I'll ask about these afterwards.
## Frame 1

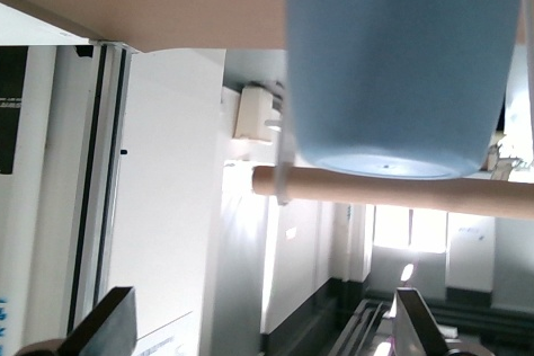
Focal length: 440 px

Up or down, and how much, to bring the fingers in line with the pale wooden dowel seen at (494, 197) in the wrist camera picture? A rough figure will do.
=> Shift 4 cm up to line up.
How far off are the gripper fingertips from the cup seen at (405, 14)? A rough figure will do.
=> Something like 11 cm.
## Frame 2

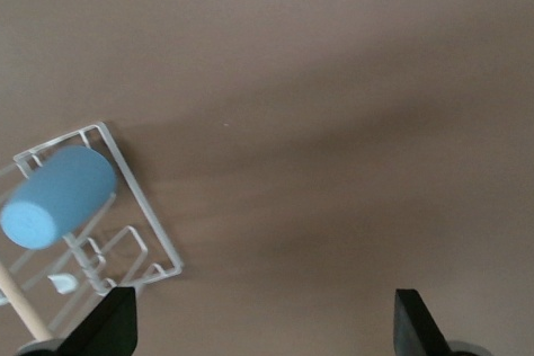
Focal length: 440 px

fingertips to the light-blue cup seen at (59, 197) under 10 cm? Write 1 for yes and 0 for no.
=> 0
